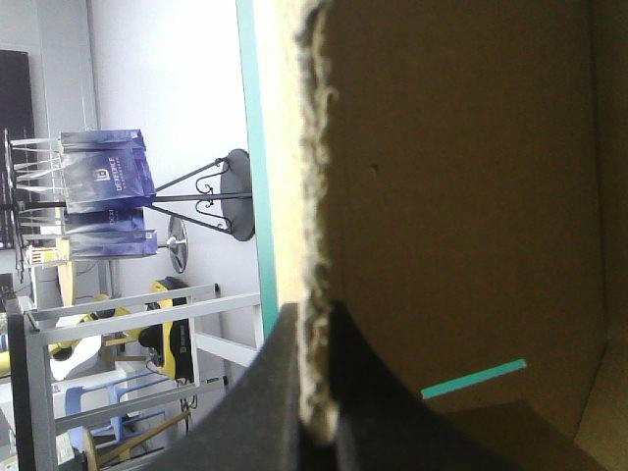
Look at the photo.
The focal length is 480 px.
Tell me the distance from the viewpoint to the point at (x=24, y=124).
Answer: 392.6 cm
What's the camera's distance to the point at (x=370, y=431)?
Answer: 6.6 cm
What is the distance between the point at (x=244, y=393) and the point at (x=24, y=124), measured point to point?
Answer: 453.3 cm
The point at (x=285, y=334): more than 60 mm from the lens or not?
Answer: yes
